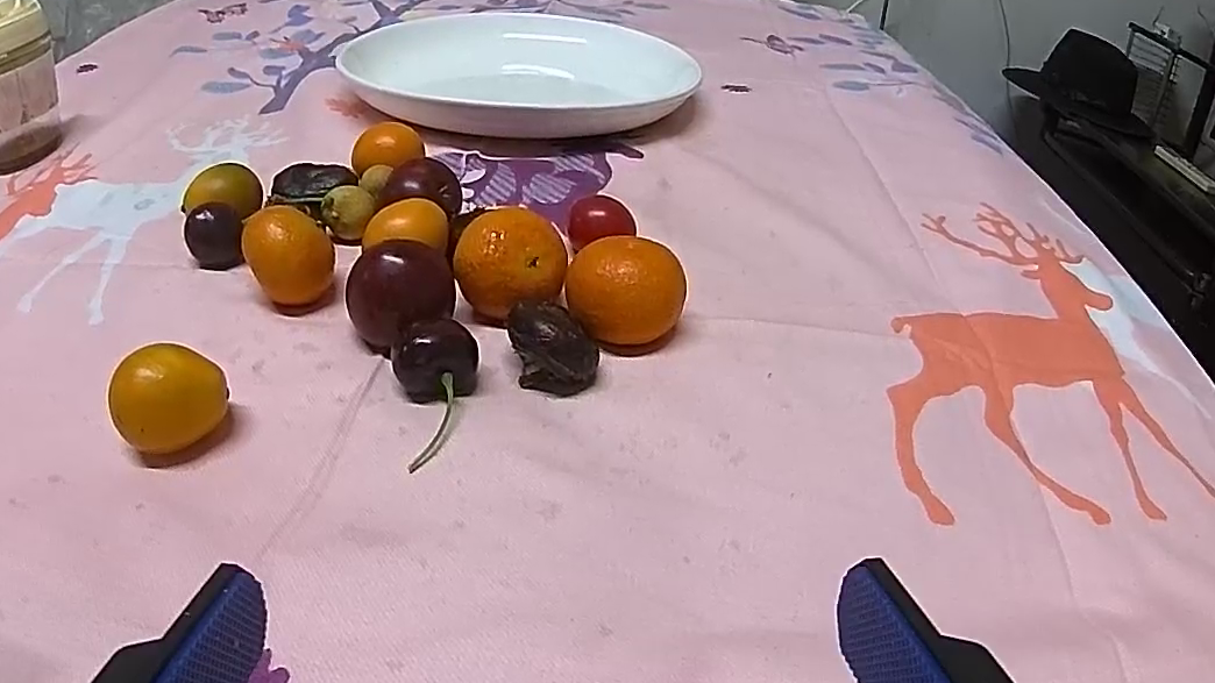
Suppose the picture is shown in a mirror. Does the orange deer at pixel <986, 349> then appear on the left?
(A) yes
(B) no
=> (A)
As the camera sees it, on which side, left or right, is the orange deer free to be touched without a sideways swipe also catching the orange fruit at pixel <506, 255>?
(A) left
(B) right
=> (B)
